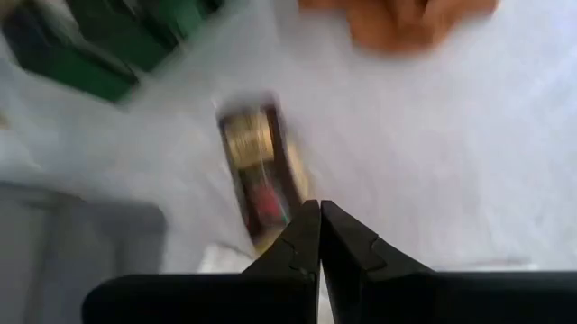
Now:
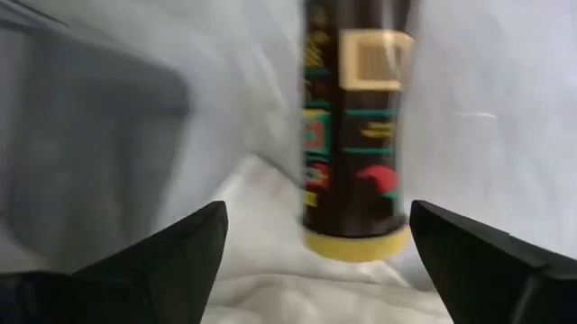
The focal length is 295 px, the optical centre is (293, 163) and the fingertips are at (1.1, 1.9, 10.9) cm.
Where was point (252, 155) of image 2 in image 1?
[213, 243]
